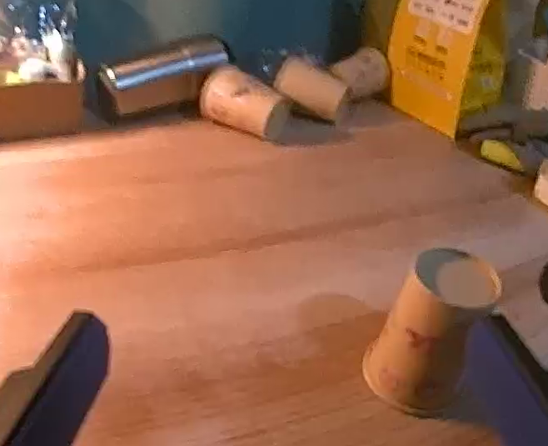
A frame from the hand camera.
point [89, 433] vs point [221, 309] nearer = point [89, 433]
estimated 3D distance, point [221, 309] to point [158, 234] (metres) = 0.10
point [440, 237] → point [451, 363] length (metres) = 0.20
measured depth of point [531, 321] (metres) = 0.36
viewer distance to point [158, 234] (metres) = 0.41
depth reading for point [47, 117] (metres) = 0.51
